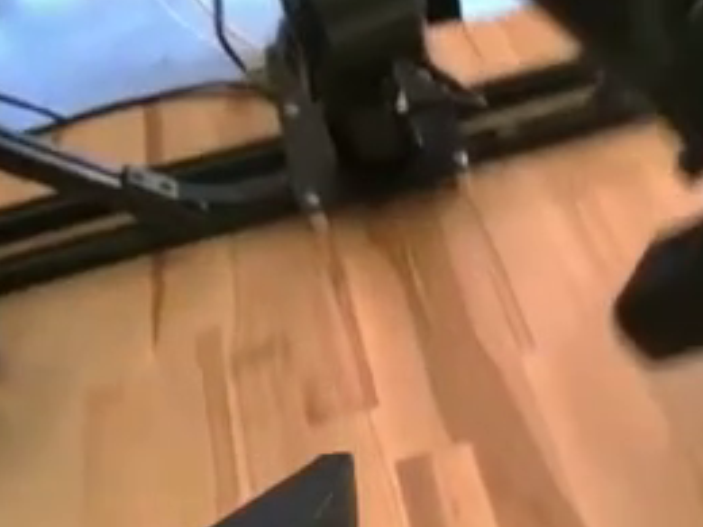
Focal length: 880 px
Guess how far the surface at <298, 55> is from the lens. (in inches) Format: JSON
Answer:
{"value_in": 21.9}
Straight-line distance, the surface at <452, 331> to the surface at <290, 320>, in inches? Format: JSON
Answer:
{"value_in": 4.2}
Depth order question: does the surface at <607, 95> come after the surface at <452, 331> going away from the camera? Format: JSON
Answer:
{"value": true}
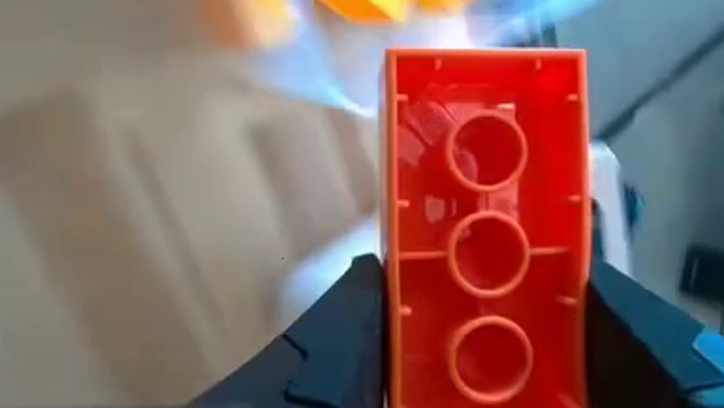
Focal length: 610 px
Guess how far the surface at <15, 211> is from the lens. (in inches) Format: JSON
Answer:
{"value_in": 8.5}
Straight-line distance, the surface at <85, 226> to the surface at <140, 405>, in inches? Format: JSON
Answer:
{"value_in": 3.1}
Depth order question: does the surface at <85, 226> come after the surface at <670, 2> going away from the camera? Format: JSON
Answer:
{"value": false}
